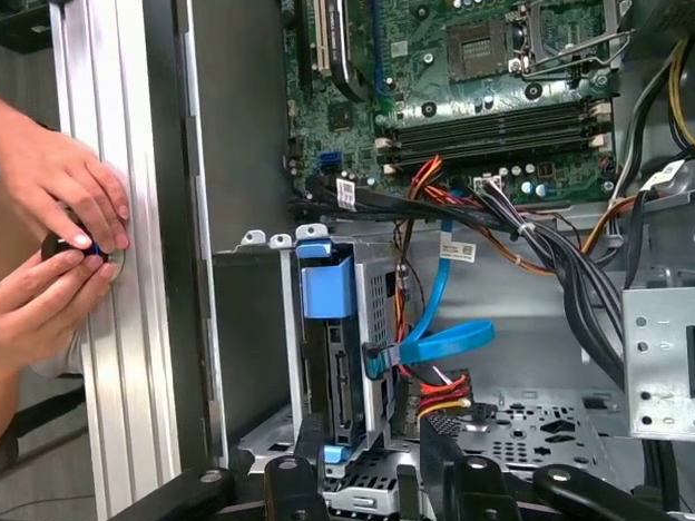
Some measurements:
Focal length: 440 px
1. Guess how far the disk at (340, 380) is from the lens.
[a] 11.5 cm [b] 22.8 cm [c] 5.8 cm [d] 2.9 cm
[b] 22.8 cm
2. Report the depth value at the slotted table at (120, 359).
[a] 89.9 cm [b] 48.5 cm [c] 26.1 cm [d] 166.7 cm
[b] 48.5 cm
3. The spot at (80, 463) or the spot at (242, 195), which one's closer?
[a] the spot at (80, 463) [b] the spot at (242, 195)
[b] the spot at (242, 195)
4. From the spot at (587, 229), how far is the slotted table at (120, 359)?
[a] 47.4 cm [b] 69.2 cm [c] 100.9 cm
[a] 47.4 cm
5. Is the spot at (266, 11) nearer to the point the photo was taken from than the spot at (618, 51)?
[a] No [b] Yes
[a] No
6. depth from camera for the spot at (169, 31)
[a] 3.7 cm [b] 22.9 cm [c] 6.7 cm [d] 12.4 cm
[b] 22.9 cm
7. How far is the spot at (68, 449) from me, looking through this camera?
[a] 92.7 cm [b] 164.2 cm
[b] 164.2 cm
